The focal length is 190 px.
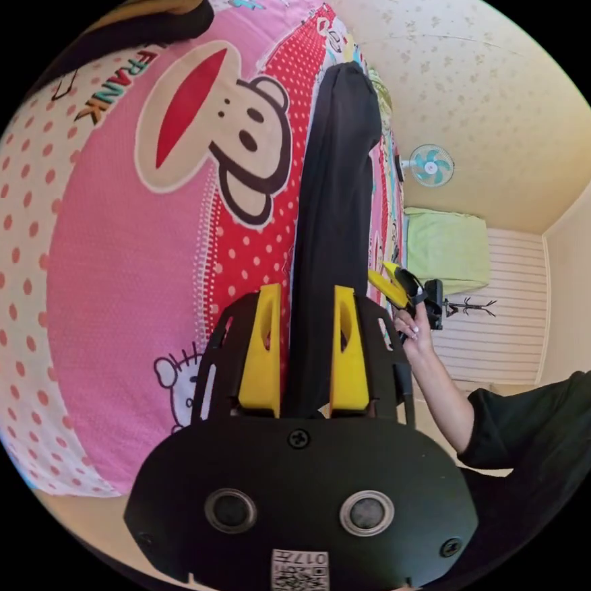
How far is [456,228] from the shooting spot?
153.7 centimetres

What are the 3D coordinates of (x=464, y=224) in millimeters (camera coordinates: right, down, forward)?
(1858, -791, 1490)

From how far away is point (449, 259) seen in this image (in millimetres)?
1583

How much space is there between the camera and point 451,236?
5.150ft

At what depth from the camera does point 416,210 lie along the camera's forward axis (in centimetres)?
175.3

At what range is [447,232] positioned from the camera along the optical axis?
1586mm

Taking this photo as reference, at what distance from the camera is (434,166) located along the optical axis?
2.946 ft

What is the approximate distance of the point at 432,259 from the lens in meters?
1.671

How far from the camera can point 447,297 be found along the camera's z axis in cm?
169.0

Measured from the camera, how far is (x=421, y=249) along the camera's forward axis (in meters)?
1.735
